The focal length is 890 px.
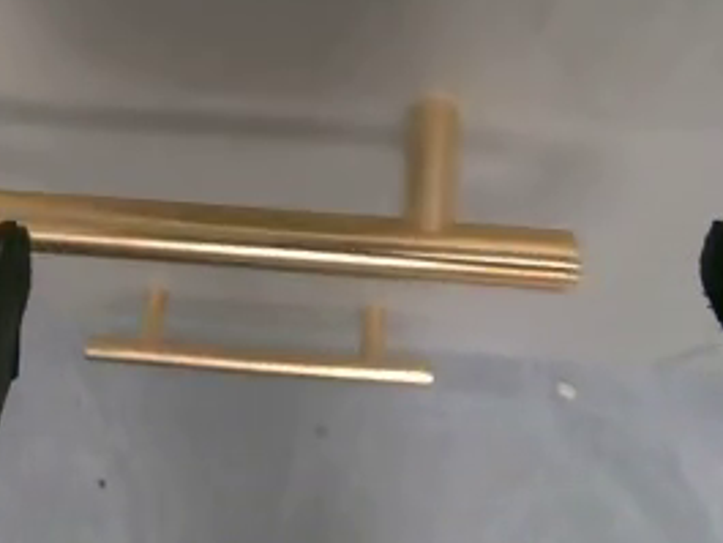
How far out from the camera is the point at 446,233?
0.566 ft

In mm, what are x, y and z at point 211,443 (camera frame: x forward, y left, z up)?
(576, 97, -111)

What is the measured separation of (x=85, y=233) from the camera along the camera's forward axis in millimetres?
169

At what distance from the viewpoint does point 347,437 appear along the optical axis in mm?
578

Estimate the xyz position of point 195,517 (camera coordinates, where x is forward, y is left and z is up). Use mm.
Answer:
(565, 106, -156)

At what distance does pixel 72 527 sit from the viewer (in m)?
0.562

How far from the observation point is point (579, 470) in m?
0.574

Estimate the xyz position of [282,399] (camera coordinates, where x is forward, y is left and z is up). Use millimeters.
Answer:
(582, 52, -83)

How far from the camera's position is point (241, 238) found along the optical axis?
17.0 cm

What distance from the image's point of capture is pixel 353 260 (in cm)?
17.2

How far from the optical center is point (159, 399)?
581mm

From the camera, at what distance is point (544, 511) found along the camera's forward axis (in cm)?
56.7
